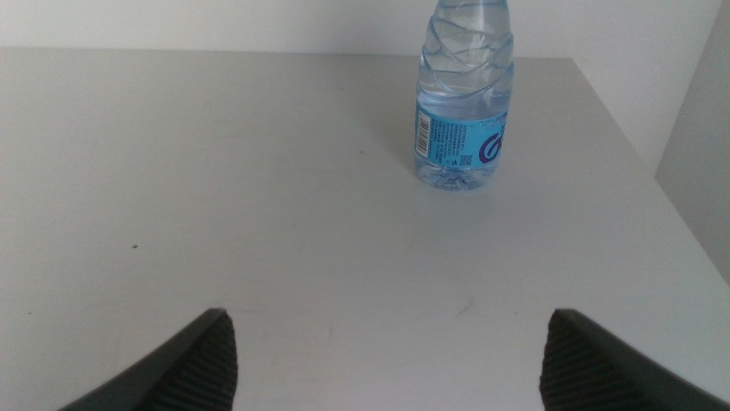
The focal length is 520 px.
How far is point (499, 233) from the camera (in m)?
0.358
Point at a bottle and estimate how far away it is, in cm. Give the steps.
Location: (468, 66)
Edge pixels: (418, 89), (509, 98)
Size in pixels = sqrt((509 - 418)**2 + (98 - 89)**2) = 91 px
True size ~ 6.2 cm
Distance = focal length * true size / size in pixels = 520 * 6.2 / 91 = 35.4 cm
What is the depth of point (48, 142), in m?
0.448
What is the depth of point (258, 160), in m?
0.432
